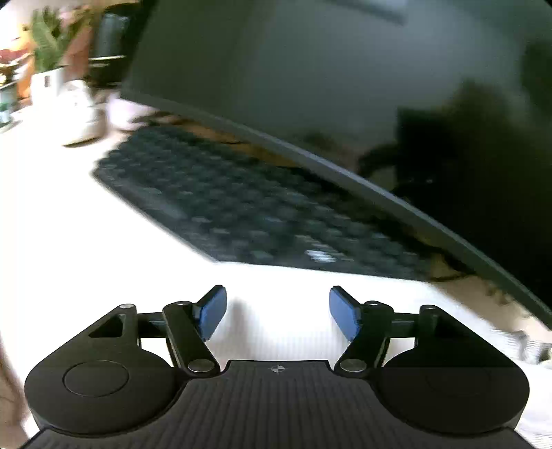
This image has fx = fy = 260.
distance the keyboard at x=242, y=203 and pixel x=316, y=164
About 0.09 meters
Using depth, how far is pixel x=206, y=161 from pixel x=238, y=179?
About 0.05 meters
